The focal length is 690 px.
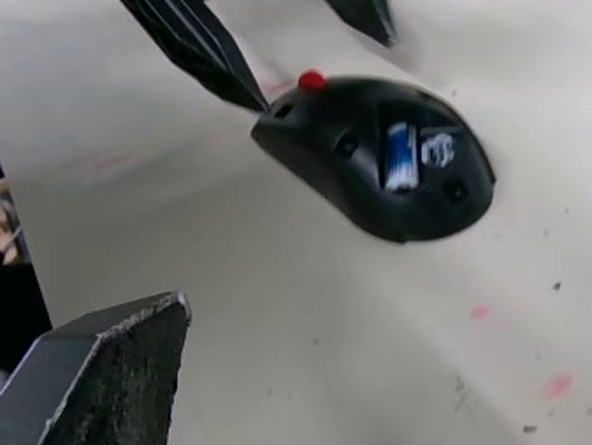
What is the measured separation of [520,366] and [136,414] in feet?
0.490

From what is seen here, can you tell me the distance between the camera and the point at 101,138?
335 millimetres

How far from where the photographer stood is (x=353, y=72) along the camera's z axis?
1.098 ft

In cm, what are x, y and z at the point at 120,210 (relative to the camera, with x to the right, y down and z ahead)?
(-7.1, -0.5, 29.2)

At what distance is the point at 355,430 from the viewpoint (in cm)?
19.5

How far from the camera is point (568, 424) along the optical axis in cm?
18.4

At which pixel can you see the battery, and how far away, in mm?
[396, 153], 250 mm

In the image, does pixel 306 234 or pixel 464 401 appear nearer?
pixel 464 401

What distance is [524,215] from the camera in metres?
0.252

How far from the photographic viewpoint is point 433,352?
0.691ft

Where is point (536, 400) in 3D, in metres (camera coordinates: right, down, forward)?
(0.069, 0.051, 0.192)

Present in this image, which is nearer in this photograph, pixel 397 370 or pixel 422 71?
pixel 397 370

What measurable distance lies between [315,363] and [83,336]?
14.6 centimetres

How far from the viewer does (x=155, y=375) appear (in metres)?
0.090

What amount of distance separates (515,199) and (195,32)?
0.135 meters

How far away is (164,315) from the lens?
9.5cm

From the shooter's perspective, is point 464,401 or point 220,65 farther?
point 220,65

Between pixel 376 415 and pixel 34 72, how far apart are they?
0.294 metres
